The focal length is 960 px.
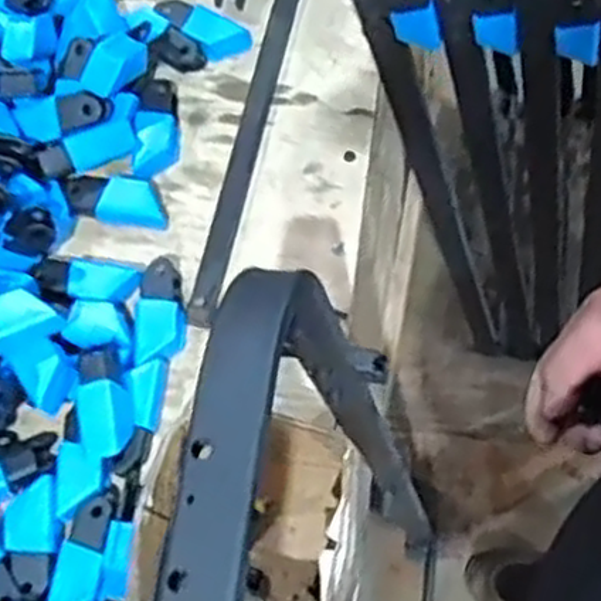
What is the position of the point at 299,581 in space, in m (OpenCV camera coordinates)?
(0.000, 0.194, 0.670)

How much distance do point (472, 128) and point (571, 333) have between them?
1.245 ft

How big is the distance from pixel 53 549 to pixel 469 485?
847mm

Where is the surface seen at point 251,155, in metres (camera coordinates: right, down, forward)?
(-0.039, -0.118, 0.777)

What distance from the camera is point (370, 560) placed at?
136.3cm

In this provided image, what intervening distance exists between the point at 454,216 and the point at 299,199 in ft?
1.060

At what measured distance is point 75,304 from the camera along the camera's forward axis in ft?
2.482

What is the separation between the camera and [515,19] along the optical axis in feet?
2.308

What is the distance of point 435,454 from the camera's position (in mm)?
1420

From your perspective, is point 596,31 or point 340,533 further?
point 596,31

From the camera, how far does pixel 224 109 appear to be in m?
0.825

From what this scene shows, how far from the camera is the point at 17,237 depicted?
752mm

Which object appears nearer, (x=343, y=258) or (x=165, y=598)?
(x=165, y=598)

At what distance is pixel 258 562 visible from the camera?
68.0cm

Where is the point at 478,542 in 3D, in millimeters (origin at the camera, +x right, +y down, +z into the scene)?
(257, 348, 1378)

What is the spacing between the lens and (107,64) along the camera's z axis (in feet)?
2.547

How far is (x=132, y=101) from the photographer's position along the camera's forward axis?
80.0 cm

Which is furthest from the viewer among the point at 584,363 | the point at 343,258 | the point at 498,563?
the point at 498,563

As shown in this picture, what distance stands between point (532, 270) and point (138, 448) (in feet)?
1.900

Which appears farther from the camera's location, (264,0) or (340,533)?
(264,0)

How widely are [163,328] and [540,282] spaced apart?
1.871 ft

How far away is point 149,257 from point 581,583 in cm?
46.7

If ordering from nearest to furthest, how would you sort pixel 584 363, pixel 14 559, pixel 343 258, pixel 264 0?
pixel 584 363
pixel 14 559
pixel 343 258
pixel 264 0
